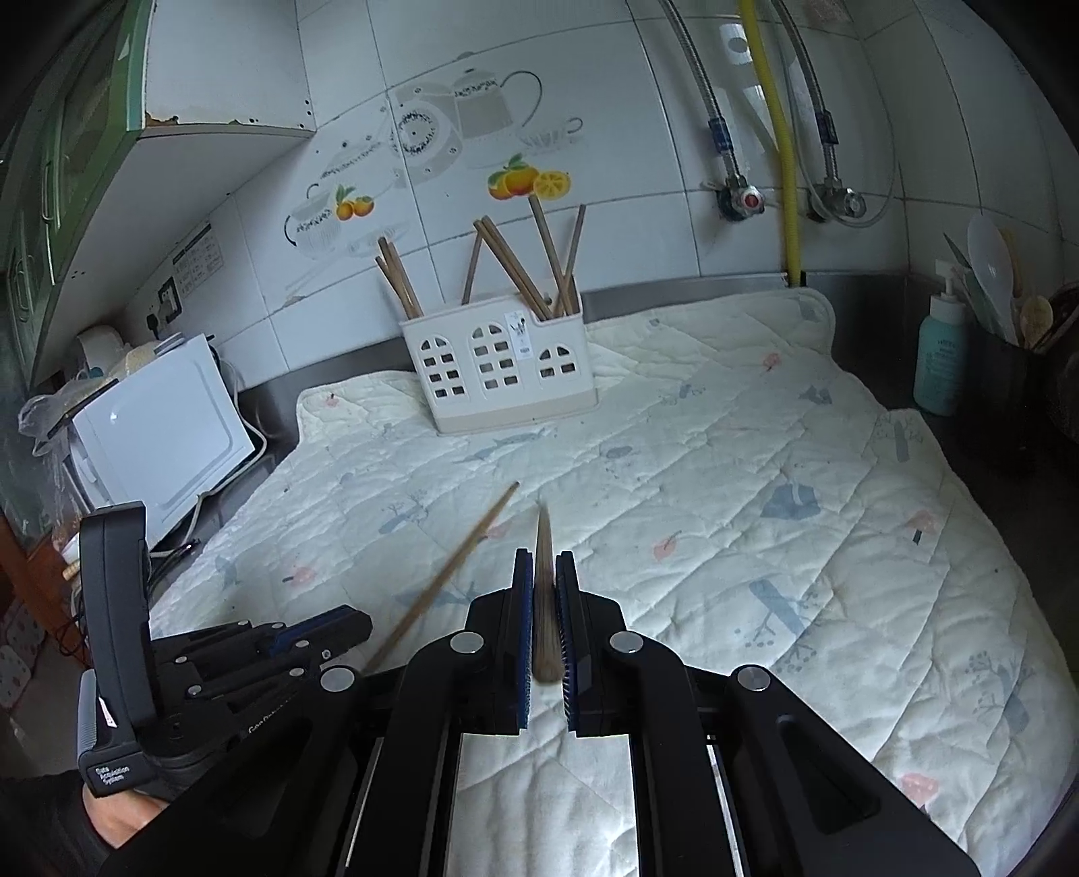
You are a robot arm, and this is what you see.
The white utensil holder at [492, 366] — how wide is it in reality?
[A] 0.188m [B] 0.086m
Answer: [A] 0.188m
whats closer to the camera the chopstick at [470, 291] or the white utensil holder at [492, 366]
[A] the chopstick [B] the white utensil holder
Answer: [B] the white utensil holder
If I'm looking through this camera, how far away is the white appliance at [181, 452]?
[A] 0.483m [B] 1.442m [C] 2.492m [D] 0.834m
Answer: [A] 0.483m
